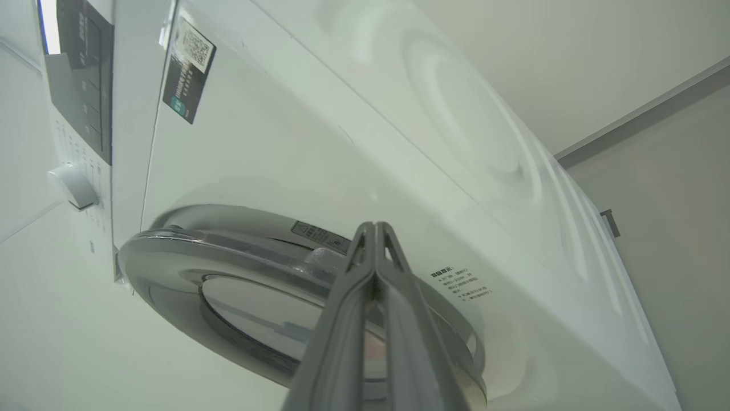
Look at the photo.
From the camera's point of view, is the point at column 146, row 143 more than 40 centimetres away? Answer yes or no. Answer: No
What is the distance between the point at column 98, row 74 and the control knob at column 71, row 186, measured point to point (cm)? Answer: 16.6 centimetres
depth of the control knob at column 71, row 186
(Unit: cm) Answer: 29.3 centimetres
